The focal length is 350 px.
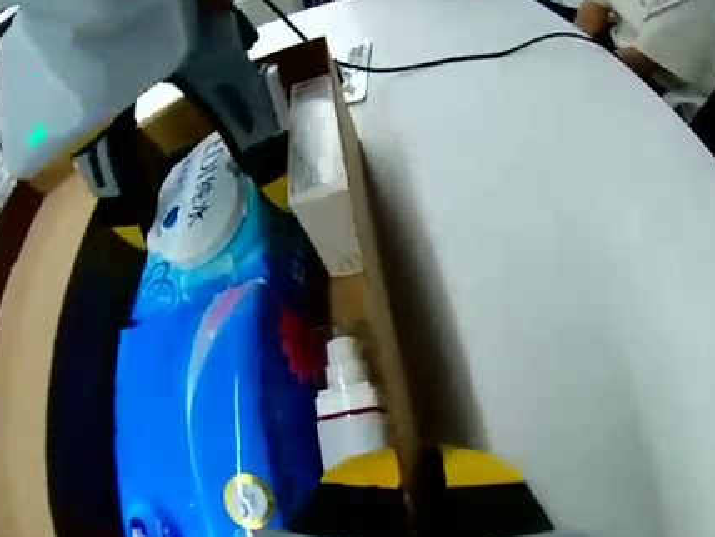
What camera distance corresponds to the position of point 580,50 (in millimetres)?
299

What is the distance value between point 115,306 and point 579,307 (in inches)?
10.27

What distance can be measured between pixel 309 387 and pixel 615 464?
5.93 inches

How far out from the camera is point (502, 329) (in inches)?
6.47

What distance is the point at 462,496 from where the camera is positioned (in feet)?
0.24

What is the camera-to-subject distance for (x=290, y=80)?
0.708 feet

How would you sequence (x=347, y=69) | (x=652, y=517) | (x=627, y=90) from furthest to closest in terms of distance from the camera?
1. (x=347, y=69)
2. (x=627, y=90)
3. (x=652, y=517)

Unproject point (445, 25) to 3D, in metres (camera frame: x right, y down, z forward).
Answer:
(0.104, -0.335, 0.384)

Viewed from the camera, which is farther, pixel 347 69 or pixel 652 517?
pixel 347 69

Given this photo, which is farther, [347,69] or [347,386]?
[347,69]

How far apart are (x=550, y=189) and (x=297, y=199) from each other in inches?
6.37

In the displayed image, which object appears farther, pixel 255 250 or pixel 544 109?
pixel 544 109

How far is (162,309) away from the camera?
164mm

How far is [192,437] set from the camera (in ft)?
0.38

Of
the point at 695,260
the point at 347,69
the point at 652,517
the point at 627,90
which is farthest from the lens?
the point at 347,69

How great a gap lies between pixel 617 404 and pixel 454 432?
0.08 metres

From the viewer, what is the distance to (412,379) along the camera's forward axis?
0.17 m

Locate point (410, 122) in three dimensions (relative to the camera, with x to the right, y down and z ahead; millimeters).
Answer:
(41, -122, 271)

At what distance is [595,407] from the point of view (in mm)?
129

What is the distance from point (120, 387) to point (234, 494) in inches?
3.43

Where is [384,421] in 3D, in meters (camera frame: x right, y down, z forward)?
(0.010, 0.062, 0.133)

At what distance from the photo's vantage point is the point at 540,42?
1.050 ft

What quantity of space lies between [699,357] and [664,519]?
92 mm
